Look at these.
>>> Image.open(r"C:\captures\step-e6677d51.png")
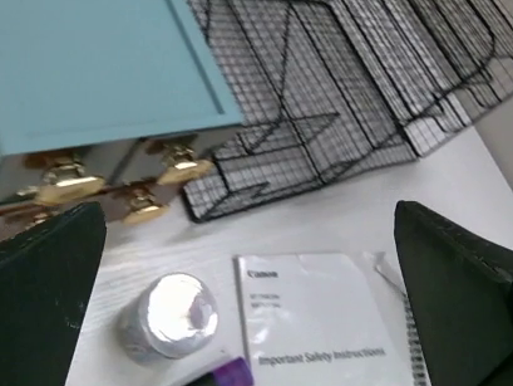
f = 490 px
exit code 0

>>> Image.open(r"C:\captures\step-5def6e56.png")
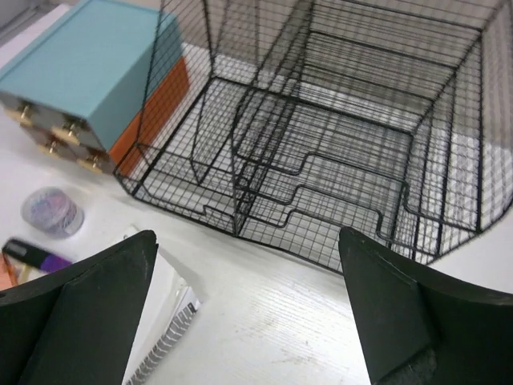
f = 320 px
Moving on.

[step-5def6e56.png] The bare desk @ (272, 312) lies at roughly 16 inches from the camera.
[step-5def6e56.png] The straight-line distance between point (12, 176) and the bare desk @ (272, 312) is 19 inches.
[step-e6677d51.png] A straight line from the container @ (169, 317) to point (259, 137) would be 10 inches long.
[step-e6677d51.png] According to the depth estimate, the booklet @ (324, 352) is 19 inches from the camera.
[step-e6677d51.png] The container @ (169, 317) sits 14 inches from the camera.
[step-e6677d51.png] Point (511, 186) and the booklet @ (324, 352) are 22 inches apart.
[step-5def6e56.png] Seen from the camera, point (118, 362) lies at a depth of 4 inches.
